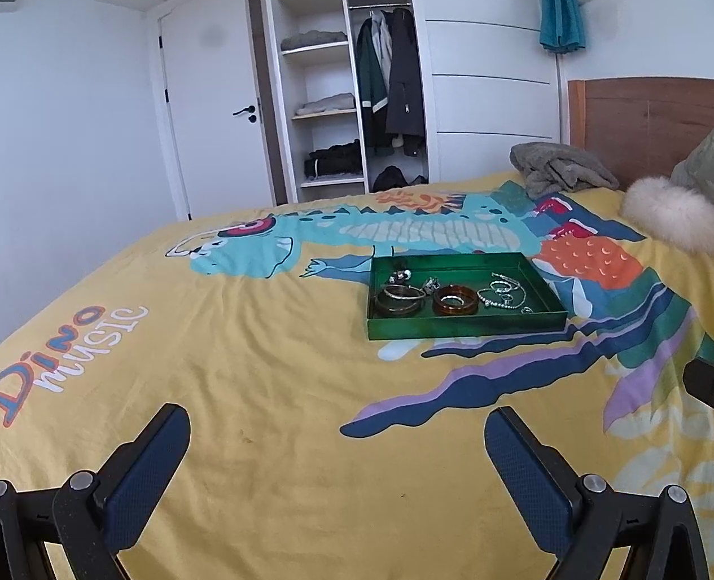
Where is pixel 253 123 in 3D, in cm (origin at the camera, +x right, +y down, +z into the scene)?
(-63.8, -105.5, 194.3)

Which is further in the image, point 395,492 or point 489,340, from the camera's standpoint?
point 489,340

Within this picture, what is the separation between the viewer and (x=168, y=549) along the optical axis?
0.211m

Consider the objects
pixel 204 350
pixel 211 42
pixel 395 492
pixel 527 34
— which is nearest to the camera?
pixel 395 492

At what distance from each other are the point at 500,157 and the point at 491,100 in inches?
11.69

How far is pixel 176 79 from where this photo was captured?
76.42 inches

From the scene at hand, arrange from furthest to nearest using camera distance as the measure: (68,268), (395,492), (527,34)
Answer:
(68,268) > (527,34) > (395,492)

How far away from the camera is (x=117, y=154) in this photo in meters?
1.766

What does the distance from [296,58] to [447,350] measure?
1.852 metres

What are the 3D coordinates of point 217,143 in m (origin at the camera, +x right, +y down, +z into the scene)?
(-0.943, -1.016, 2.095)

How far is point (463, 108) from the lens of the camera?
149.1cm

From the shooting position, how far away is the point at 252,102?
6.152 ft

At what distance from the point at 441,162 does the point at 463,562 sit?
5.578 ft

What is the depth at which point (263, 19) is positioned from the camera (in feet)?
5.230

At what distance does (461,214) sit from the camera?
37.18 inches

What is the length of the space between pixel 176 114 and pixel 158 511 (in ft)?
8.645

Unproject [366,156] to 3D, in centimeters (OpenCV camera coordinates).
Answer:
(5.6, -70.8, 174.2)

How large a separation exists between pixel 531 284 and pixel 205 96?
232.4cm

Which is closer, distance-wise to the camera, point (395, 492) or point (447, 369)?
point (395, 492)

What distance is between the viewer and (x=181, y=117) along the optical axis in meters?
2.077

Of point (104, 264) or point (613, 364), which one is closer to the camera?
point (613, 364)

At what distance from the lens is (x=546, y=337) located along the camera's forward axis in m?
0.447

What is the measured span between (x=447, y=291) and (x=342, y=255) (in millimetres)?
279
